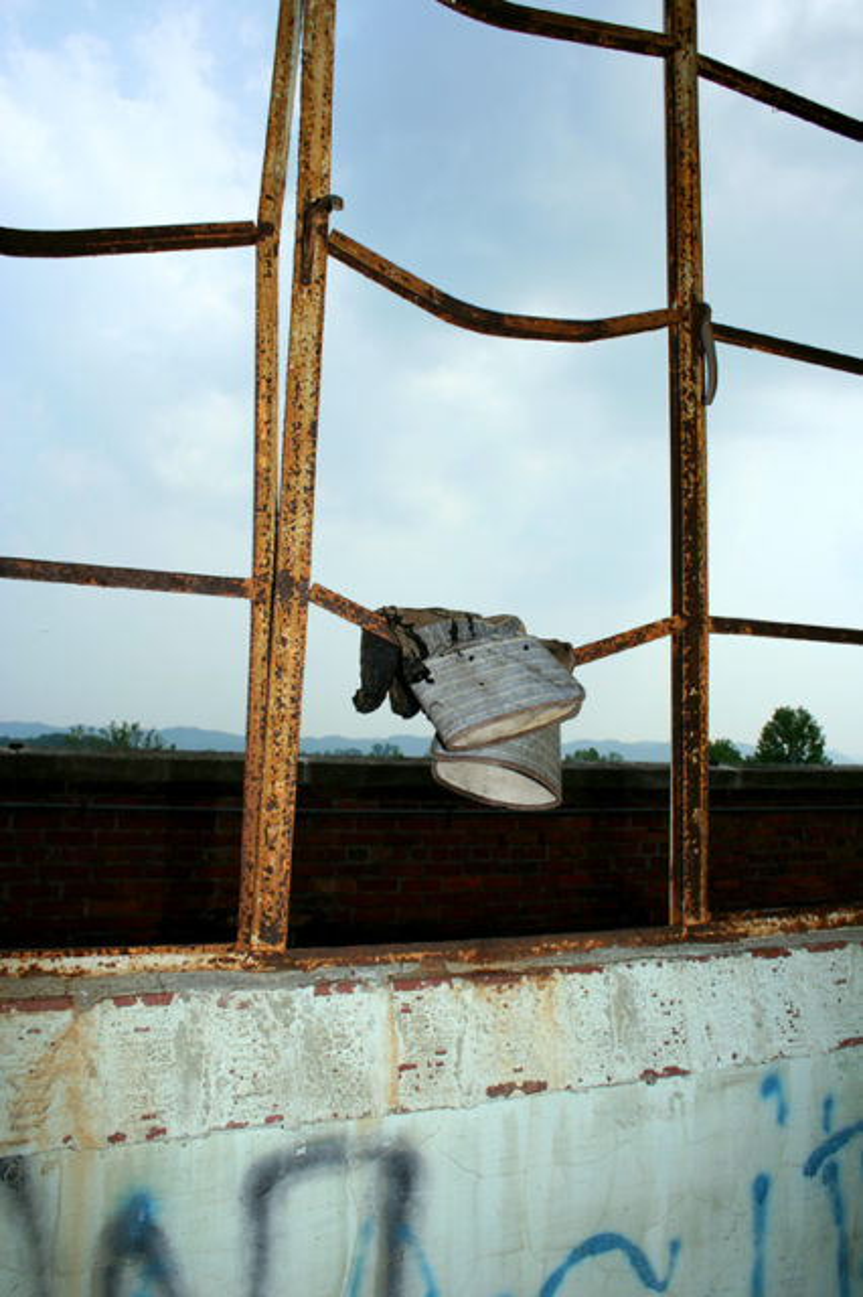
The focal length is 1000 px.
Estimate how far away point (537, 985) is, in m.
0.821
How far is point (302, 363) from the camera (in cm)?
78.9
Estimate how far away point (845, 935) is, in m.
0.956
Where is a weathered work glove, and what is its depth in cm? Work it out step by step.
Location: (424, 645)
Opposite edges: (361, 671), (570, 645)
Apparent size = √((570 − 361)² + (671 − 645)²) = 211 px
True size ≈ 17.0 cm
Depth = focal length × true size ÷ apparent size = 1000 × 17.0 ÷ 211 = 80.6 cm
